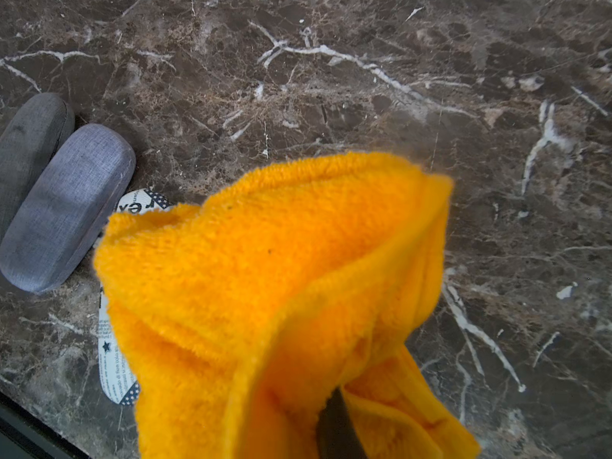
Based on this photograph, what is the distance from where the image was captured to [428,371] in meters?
0.188

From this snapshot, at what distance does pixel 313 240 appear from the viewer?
6.8cm

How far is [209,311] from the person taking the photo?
0.221ft

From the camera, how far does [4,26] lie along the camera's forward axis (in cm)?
32.4

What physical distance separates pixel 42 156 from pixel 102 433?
0.252 meters

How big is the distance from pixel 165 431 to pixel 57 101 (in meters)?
0.333

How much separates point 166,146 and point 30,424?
0.280 meters

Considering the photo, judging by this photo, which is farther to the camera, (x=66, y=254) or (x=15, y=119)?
(x=15, y=119)

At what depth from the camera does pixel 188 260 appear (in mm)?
67

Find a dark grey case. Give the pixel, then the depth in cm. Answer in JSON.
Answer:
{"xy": [22, 155], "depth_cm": 23.9}

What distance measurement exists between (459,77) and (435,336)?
0.633ft

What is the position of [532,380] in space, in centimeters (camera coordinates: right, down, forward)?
(15.1, 9.4, 17.8)

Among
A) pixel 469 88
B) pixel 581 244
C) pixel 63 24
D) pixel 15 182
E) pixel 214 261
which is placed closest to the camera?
pixel 214 261

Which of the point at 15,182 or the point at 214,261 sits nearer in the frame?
the point at 214,261

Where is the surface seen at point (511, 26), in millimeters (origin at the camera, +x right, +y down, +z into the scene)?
(168, -154, 215)

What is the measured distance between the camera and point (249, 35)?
25.6 centimetres

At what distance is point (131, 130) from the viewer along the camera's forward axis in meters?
0.263

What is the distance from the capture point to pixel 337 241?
0.227 feet
